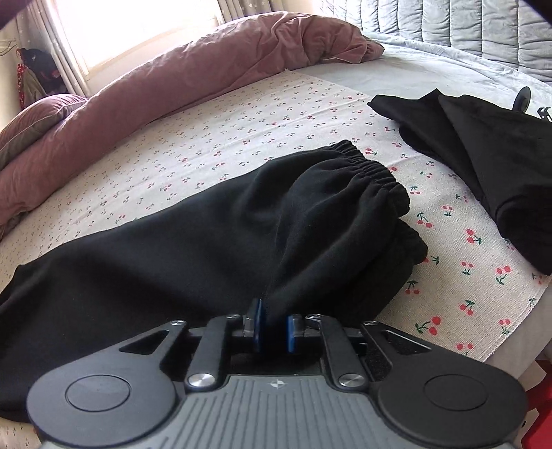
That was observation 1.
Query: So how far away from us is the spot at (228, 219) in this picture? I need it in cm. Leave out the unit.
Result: 19.6
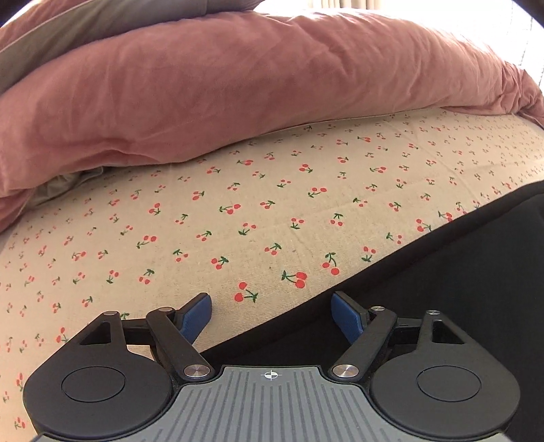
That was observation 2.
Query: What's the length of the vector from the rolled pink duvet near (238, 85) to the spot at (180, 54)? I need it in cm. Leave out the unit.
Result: 7.4
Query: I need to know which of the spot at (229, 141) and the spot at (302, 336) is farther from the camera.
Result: spot at (229, 141)
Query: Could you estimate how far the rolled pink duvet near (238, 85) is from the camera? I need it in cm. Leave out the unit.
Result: 22.9
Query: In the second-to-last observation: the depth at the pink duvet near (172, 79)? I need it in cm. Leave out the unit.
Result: 55.9
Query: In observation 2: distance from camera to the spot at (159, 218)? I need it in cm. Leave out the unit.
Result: 21.7
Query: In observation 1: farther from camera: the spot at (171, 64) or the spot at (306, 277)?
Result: spot at (171, 64)
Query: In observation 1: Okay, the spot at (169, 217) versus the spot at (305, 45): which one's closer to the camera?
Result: spot at (169, 217)
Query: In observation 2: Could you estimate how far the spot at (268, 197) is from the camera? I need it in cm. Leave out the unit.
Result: 22.6
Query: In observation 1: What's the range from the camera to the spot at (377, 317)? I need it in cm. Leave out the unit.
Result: 13.2
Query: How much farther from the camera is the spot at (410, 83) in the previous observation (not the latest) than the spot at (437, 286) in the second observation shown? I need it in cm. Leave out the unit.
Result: 28.8
